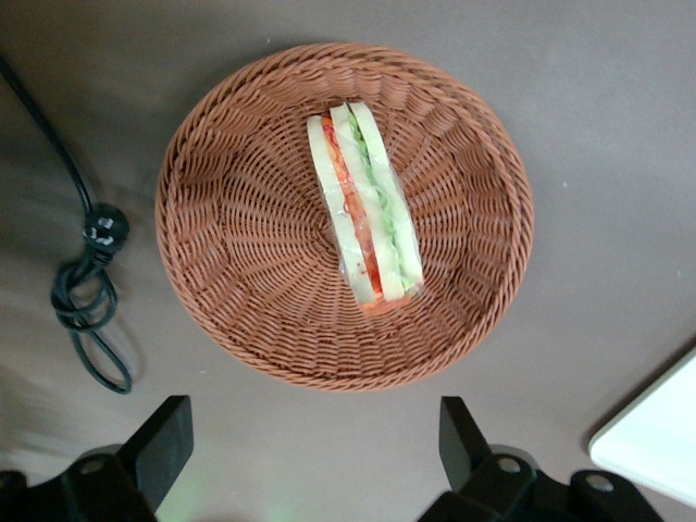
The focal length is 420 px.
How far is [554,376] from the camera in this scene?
0.453 meters

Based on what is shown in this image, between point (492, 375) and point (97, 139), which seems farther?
point (492, 375)

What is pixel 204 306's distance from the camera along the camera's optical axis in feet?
1.199

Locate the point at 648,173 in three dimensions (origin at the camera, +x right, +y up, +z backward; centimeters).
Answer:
(24.8, 7.8, -34.9)

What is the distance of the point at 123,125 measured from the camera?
1.134 feet

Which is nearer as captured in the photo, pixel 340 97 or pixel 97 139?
pixel 340 97

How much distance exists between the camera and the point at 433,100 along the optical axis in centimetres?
28.4

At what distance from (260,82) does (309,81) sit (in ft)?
0.112

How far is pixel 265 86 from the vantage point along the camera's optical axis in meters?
0.282

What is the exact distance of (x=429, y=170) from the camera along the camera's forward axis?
1.105 feet

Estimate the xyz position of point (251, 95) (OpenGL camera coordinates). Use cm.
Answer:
(-6.8, 11.8, -29.0)

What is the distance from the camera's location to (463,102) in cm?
27.8

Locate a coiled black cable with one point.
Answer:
[85, 286]

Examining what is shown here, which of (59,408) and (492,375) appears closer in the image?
(492,375)

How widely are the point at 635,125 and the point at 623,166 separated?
33 millimetres

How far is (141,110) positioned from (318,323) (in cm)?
23.9

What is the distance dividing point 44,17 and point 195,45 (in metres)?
0.111

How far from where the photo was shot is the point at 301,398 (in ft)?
1.577
